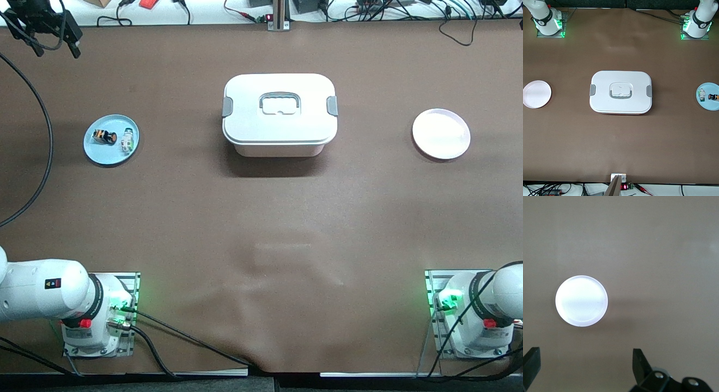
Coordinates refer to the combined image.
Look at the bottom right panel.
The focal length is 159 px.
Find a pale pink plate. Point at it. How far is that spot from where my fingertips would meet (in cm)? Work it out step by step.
Where the fingertips would meet: pixel (587, 352), depth ≈ 16.4 cm
Pale pink plate: pixel (581, 300), depth ≈ 57.5 cm
Ahead = object depth − fingertip depth = 57.5 − 16.4 = 41.1 cm
Right of the fingertips ≈ -5.0 cm
Down from the fingertips ≈ -3.8 cm
Distance = √(ahead² + right² + down²) = √(41.1² + (-5.0)² + (-3.8)²) = 41.6 cm
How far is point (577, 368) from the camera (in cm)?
61.6
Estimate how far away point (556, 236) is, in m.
0.55
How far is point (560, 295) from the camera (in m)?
0.57
